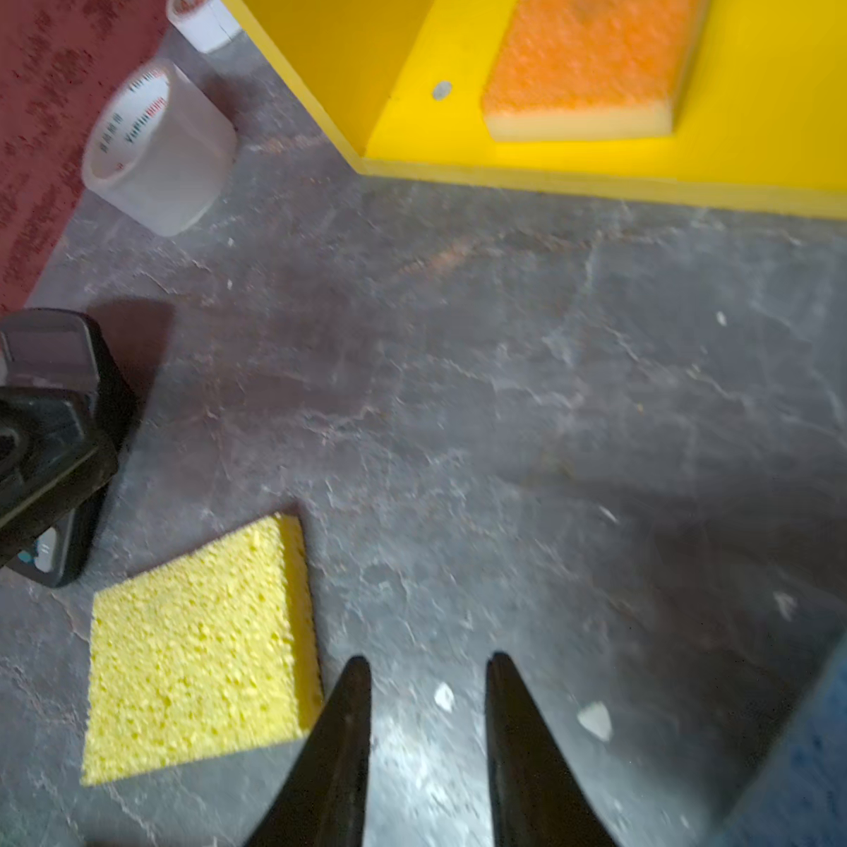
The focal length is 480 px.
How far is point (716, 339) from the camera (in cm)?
15.1
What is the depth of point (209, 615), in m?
0.199
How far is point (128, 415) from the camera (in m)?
0.287
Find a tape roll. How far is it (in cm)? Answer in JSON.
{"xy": [162, 139], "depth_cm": 28.1}
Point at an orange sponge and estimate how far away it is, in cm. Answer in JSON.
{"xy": [591, 65], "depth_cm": 16.5}
